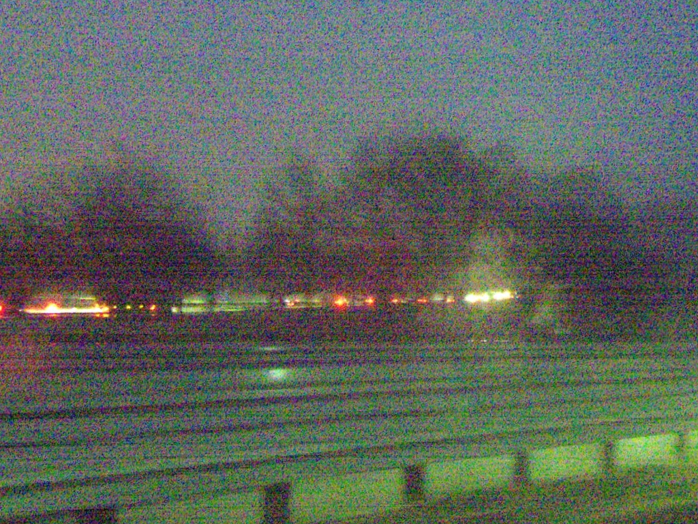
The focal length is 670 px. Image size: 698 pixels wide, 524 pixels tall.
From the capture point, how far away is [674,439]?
6.67 metres

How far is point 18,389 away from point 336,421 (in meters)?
1.69

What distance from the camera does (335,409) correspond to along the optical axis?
377 cm

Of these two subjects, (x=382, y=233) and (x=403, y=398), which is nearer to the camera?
(x=403, y=398)

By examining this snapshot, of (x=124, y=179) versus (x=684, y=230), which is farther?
(x=684, y=230)

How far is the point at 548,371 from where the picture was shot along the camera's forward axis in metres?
4.78

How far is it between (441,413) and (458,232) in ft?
94.3

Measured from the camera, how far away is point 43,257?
39.2 meters

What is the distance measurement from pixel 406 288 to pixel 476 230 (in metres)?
4.52

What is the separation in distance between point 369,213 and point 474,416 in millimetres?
29431

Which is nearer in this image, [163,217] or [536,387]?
[536,387]

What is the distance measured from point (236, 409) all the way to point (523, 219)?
41125 mm

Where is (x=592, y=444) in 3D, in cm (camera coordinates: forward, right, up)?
(609, 223, -161)

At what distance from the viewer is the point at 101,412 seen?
3142 mm

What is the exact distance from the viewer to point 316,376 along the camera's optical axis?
12.5 feet

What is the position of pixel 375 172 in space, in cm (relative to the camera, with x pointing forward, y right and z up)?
(3551, 139, 446)

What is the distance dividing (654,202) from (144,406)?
5728 cm

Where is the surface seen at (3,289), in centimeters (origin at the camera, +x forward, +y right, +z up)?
(5589, -2913, -226)

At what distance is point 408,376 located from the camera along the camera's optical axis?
13.6 feet

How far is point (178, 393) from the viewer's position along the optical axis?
3.39 m

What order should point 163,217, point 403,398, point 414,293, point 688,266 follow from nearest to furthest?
point 403,398, point 414,293, point 163,217, point 688,266

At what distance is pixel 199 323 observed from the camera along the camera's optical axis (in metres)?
17.5

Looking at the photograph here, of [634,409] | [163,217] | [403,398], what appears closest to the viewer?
[403,398]
